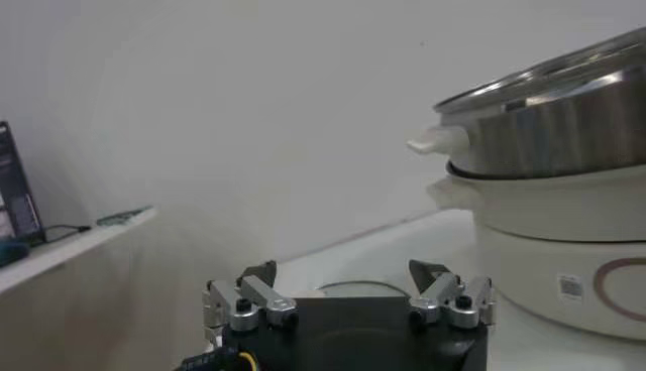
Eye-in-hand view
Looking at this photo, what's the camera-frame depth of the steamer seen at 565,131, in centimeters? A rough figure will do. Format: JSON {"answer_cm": 23}
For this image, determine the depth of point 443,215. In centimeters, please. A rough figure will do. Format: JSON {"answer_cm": 65}
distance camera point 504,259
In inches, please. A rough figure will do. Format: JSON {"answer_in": 12}
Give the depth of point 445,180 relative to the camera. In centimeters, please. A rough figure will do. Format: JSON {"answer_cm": 36}
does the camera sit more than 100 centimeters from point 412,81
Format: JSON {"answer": false}
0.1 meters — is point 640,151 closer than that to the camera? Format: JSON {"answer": false}
